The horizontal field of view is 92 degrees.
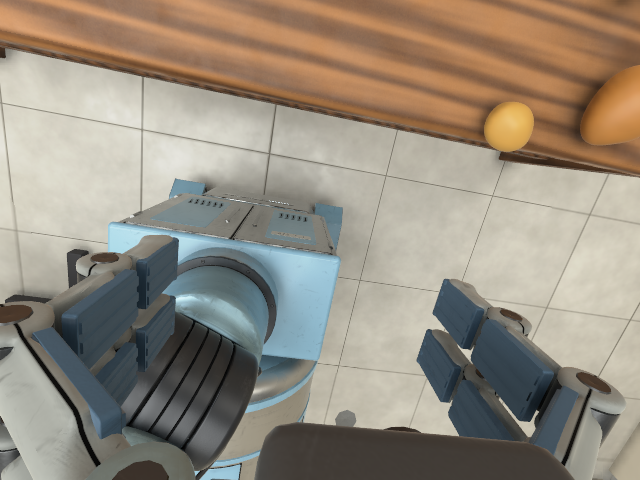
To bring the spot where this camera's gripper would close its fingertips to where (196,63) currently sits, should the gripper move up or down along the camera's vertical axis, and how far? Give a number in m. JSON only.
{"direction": "up", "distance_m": 0.217}

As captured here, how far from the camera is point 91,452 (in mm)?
51

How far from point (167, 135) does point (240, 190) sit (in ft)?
0.955

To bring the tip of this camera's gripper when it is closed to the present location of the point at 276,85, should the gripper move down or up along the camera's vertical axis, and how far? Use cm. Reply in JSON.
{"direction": "up", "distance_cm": 20.0}

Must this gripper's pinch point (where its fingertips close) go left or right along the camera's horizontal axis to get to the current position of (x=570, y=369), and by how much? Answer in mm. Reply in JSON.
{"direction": "right", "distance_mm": 78}

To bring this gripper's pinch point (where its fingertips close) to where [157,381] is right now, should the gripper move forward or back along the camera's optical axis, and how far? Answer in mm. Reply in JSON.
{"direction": "forward", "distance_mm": 154}

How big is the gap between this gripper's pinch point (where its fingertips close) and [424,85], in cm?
31.2

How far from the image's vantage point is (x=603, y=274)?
131.0cm

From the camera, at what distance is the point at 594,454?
7.1cm

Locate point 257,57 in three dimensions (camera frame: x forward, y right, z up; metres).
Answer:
(0.329, -0.066, 0.194)

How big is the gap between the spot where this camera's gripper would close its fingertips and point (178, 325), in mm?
254

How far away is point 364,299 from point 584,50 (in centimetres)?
103.8

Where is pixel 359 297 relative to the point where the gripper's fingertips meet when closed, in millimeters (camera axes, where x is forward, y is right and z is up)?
(1122, 167, -205)

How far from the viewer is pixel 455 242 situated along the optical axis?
121.9cm

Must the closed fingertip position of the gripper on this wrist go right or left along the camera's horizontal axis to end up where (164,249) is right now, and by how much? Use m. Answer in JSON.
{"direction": "left", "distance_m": 0.055}

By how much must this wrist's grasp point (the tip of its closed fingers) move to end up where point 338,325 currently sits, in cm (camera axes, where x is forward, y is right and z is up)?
(115.8, 8.3, -32.9)

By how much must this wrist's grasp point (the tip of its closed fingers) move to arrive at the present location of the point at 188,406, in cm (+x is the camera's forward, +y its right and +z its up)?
(15.9, -12.5, -13.4)

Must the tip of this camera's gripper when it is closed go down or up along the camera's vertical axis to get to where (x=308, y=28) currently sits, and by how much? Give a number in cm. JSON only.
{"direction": "up", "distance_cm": 25.2}

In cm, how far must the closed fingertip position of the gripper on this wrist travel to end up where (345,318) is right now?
119.2

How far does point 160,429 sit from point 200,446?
4.3 cm
